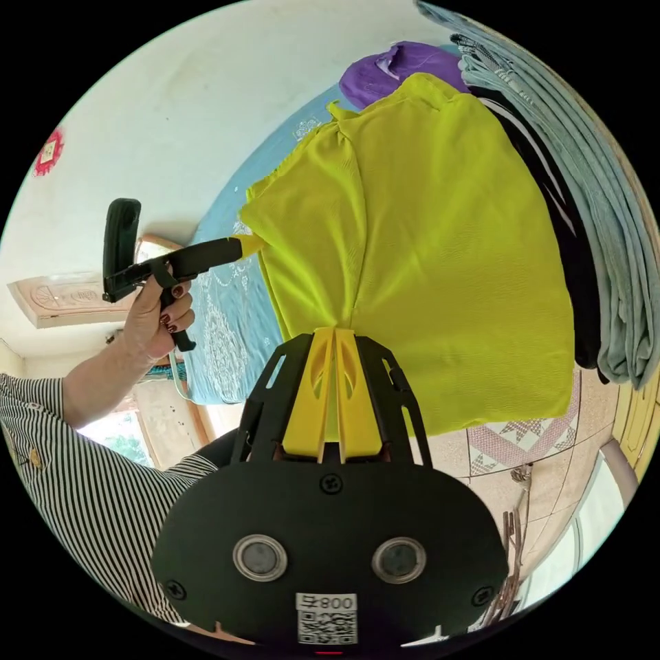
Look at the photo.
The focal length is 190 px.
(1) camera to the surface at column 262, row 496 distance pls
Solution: roughly 0.039 m
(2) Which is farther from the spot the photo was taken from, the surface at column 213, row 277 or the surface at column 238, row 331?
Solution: the surface at column 213, row 277
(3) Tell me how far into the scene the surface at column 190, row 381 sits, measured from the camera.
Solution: roughly 0.895 m
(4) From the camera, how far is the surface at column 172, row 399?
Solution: roughly 2.098 m
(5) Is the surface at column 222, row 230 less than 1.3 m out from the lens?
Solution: yes
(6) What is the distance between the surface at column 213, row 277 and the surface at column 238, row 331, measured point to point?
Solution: roughly 0.295 m
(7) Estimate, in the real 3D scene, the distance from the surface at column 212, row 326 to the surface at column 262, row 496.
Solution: roughly 0.806 m
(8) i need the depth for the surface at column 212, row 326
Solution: roughly 0.692 m
